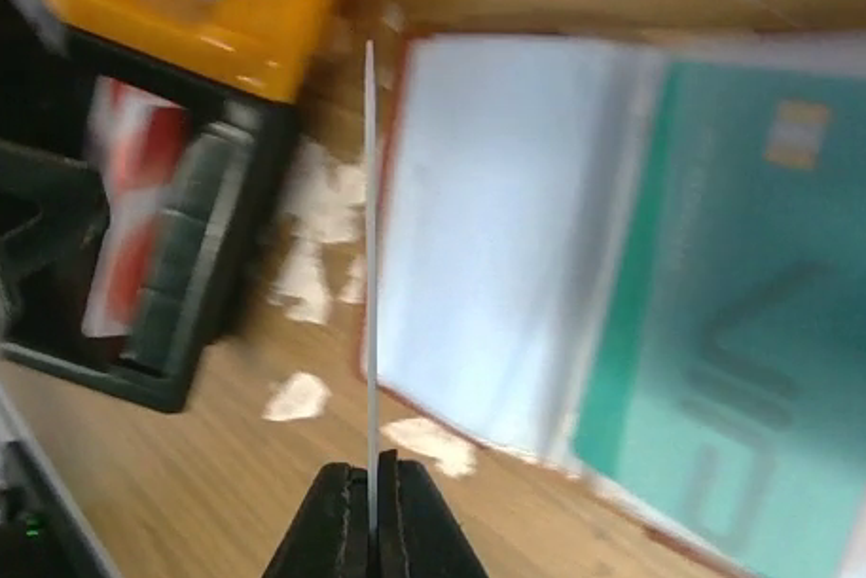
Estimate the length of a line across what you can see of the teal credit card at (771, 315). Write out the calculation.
True size ≈ 8.4 cm
Edge pixels: (713, 543), (833, 77)
Size in the image = √((833 − 713)² + (543 − 77)²) = 481 px
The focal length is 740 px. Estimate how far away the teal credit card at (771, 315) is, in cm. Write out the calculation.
Depth = focal length × true size ÷ size in the image = 740 × 8.4 ÷ 481 = 12.9 cm
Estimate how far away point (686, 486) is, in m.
0.14
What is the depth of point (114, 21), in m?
0.21
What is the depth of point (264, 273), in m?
0.27
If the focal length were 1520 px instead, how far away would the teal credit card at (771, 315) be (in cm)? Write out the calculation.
Depth = focal length × true size ÷ size in the image = 1520 × 8.4 ÷ 481 = 26.5 cm
